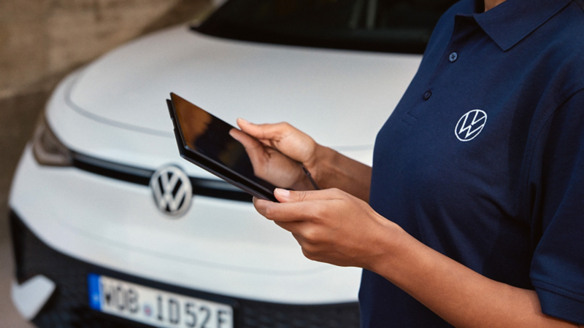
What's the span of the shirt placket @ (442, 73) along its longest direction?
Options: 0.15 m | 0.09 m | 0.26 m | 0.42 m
0.15 m
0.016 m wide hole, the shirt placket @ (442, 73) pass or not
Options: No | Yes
No
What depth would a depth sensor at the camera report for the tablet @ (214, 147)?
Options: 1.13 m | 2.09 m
1.13 m
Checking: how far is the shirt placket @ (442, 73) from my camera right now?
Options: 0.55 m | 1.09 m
1.09 m
